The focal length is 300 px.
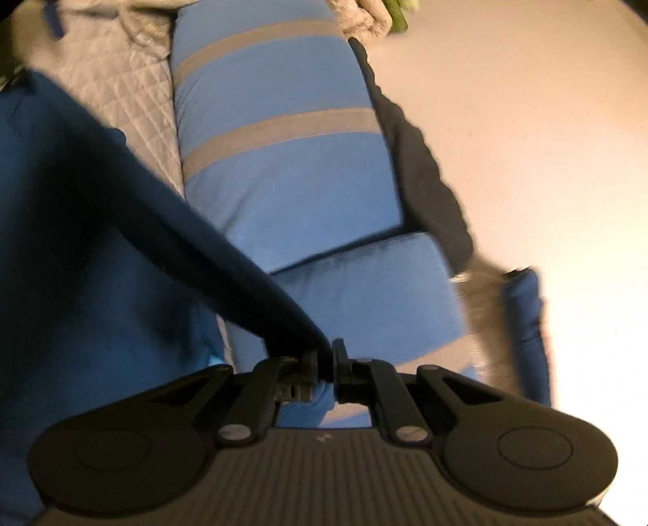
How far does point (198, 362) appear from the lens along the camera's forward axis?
31.4 centimetres

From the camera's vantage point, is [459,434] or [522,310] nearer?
[459,434]

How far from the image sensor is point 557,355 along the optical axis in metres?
0.571

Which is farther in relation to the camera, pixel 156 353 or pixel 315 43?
pixel 315 43

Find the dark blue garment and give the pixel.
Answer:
[81,242]

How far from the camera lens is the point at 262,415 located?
0.062m

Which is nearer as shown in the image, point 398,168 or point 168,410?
point 168,410

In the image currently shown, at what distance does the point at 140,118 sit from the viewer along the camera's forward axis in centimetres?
35.1

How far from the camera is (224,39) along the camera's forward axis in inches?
14.94

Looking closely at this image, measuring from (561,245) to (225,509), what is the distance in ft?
2.725

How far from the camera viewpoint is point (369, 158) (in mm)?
412

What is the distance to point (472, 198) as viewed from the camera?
25.93 inches

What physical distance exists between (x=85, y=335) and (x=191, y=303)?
0.488ft

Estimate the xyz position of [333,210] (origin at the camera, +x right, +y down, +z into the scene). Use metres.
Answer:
(0.015, -0.087, 0.405)

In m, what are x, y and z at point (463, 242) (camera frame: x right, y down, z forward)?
(0.223, -0.050, 0.440)

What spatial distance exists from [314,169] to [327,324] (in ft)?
0.682

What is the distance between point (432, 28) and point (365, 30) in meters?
0.255

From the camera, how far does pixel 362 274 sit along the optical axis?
0.384 meters
